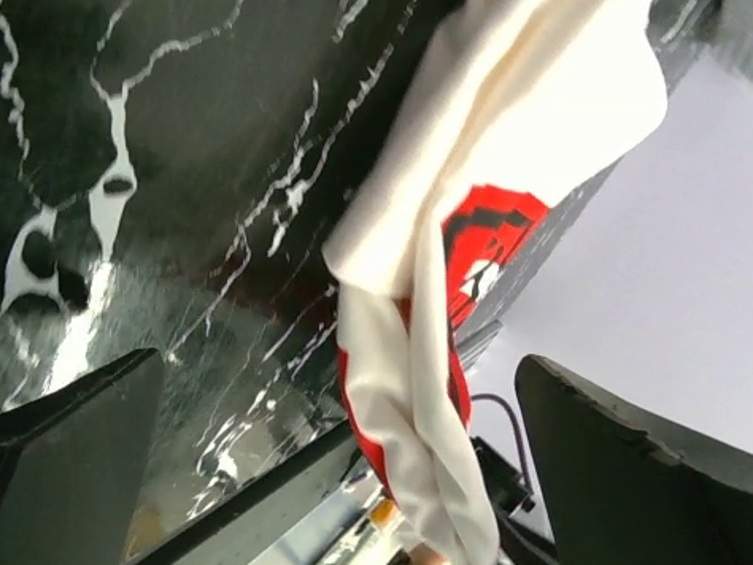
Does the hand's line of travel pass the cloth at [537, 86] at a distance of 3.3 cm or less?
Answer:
no
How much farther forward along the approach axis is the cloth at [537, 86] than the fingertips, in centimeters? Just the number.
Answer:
5.4
